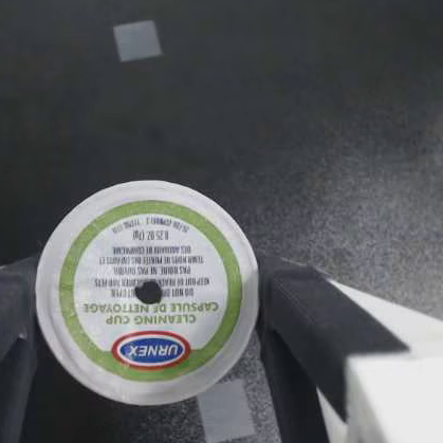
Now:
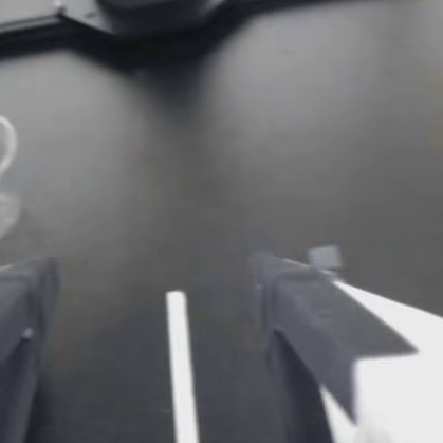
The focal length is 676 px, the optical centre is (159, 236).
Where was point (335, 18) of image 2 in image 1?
out of view
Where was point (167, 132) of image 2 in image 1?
out of view
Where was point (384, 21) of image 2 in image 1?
out of view
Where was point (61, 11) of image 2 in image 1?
out of view
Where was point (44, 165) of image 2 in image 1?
out of view
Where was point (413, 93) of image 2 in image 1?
out of view
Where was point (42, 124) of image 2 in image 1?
out of view
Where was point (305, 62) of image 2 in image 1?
out of view
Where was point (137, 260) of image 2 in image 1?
out of view
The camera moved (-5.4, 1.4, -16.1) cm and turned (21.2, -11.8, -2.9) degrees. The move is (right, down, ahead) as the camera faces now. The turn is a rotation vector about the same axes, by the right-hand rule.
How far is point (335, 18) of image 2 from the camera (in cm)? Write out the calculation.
Match in image 1: out of view, so can't triangulate
Estimated depth ~ 62.2 cm
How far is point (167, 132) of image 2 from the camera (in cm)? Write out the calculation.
Match in image 1: out of view, so can't triangulate
Estimated depth ~ 56.1 cm
